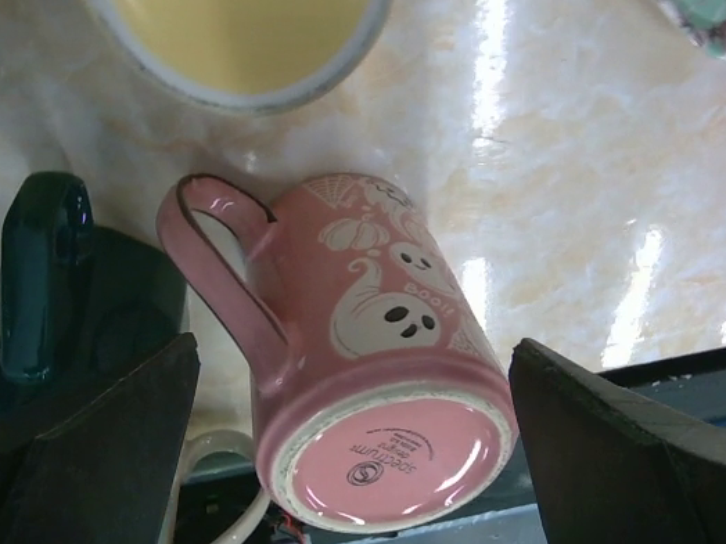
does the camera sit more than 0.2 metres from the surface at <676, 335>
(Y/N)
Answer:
Y.
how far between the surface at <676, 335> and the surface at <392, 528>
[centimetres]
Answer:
25.0 centimetres.
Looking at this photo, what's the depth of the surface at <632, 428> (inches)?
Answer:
3.4 inches.
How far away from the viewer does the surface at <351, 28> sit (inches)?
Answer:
4.1 inches.
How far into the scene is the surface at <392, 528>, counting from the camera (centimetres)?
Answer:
19.1 centimetres.
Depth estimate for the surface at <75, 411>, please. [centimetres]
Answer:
9.0 centimetres.
